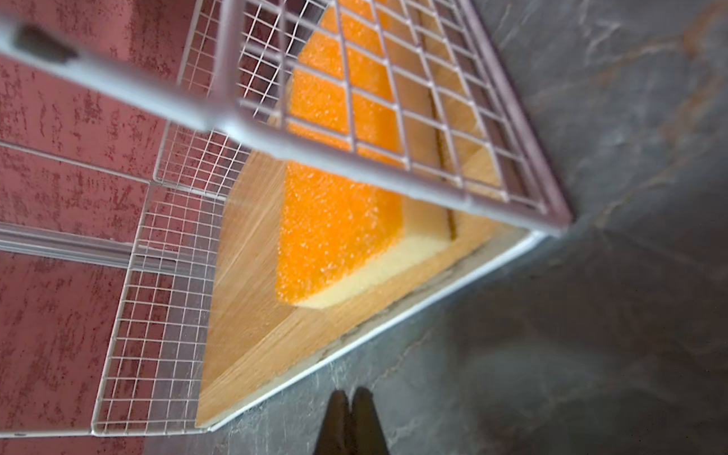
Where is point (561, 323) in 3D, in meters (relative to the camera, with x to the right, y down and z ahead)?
(0.042, 0.019, 0.085)

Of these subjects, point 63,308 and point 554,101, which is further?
point 63,308

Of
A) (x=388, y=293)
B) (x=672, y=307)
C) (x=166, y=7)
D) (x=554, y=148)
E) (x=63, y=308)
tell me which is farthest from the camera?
(x=63, y=308)

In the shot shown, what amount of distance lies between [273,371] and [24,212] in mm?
633

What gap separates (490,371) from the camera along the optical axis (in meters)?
0.10

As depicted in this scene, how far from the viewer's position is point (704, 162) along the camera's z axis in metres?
0.07

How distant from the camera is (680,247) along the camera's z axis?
2.74 inches

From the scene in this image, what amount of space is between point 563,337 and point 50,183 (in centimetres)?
67.3

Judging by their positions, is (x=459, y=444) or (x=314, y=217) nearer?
(x=459, y=444)

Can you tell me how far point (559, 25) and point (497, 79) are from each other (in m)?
0.02

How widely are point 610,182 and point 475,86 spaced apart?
50 mm

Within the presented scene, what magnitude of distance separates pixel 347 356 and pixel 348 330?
2.2 centimetres

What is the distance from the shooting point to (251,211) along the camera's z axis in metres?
0.27

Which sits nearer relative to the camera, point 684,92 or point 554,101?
point 684,92

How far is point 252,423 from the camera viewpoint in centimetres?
22.7

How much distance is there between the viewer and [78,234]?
0.64 metres

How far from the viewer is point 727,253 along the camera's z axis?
65 mm

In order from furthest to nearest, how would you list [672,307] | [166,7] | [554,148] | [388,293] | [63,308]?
[63,308] > [166,7] > [388,293] > [554,148] > [672,307]

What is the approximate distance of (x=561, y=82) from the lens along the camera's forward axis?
0.09 meters

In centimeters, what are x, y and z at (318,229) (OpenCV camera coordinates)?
(-1.6, 0.0, 13.1)

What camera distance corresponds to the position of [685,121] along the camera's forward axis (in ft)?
0.23

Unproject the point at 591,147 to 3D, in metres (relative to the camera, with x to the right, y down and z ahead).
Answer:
(0.050, -0.017, 0.085)
